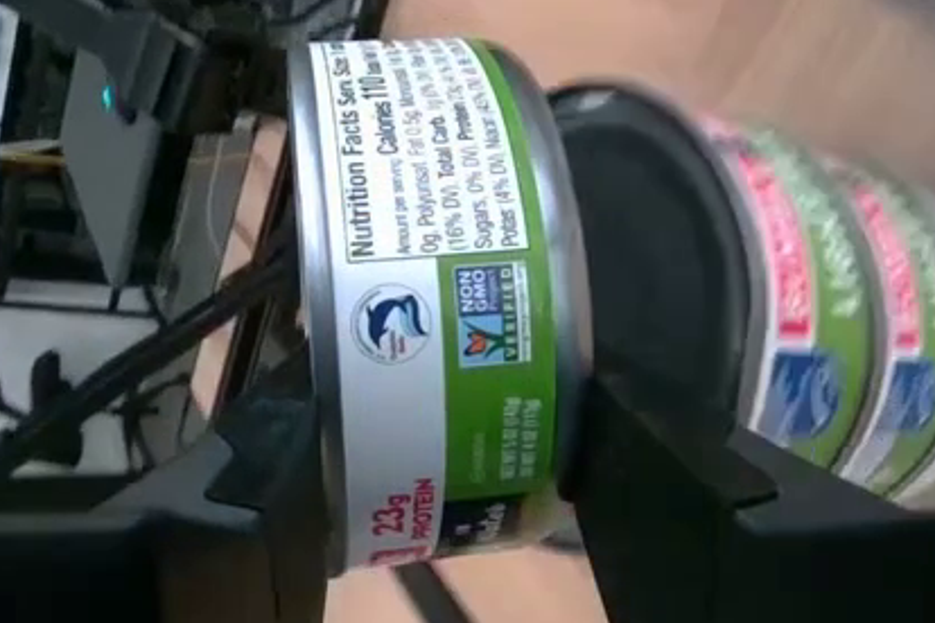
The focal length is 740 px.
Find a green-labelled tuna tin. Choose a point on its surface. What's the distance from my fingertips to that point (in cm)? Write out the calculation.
Where the fingertips would meet: pixel (461, 366), depth ≈ 10.9 cm
Green-labelled tuna tin: pixel (922, 364), depth ≈ 12.6 cm
Forward = object depth - fingertip depth = 12.6 - 10.9 = 1.7 cm
Right of the fingertips ≈ 8.2 cm
Down from the fingertips ≈ 0.3 cm
Total distance = √(forward² + right² + down²) = √(1.7² + 8.2² + 0.3²) = 8.4 cm
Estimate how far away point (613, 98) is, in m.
0.131
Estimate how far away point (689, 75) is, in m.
0.269
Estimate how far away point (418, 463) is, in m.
0.088
